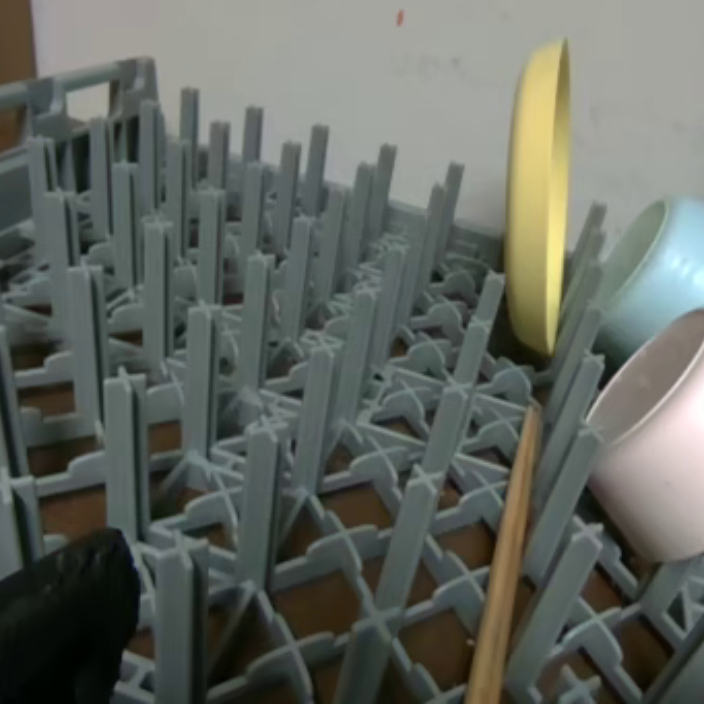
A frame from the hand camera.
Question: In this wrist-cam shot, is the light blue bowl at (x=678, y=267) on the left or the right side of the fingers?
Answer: right

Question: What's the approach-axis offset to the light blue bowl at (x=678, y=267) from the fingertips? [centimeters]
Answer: 27.3 cm

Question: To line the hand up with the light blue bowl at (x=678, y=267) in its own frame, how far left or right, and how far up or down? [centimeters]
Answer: right 13.6 cm, down 5.6 cm

